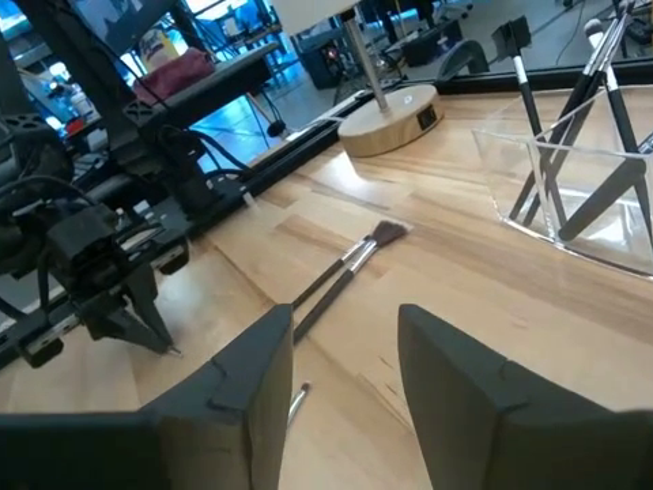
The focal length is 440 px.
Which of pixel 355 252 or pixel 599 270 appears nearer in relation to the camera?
pixel 599 270

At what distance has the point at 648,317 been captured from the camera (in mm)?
229

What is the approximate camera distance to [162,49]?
1.20 m

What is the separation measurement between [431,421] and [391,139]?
0.49 metres

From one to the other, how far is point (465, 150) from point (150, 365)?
378 millimetres

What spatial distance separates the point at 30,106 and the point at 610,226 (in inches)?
20.01

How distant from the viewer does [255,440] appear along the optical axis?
60mm

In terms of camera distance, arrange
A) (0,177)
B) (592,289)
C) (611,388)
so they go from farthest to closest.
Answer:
(0,177)
(592,289)
(611,388)

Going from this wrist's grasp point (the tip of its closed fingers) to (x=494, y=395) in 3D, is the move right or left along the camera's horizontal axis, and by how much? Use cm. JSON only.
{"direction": "right", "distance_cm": 1.9}

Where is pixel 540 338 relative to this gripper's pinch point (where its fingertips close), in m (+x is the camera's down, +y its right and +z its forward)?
(0.032, 0.111, 0.136)

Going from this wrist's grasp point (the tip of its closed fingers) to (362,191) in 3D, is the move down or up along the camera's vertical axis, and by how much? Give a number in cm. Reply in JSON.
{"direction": "up", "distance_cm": 7.9}

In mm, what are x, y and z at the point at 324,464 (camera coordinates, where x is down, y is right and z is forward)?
(118, -1, 236)

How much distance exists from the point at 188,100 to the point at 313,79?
417.6 cm

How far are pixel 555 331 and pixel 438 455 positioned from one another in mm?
192

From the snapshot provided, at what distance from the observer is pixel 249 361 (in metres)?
0.07

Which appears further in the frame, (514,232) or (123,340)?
(123,340)

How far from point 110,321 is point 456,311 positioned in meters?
0.31

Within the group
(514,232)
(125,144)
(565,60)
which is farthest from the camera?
(565,60)

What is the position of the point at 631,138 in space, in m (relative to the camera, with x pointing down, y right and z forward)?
(-0.062, 0.176, 0.261)

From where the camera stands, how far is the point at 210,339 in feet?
1.26

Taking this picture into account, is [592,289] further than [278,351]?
Yes

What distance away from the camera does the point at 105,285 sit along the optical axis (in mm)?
401

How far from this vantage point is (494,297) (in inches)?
11.20

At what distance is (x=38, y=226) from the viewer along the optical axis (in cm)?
40.7

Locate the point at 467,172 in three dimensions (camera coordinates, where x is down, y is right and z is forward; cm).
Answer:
(-7.0, 13.5, 43.1)

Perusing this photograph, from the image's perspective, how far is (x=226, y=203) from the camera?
0.60 meters

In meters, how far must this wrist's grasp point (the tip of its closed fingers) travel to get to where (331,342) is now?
0.21
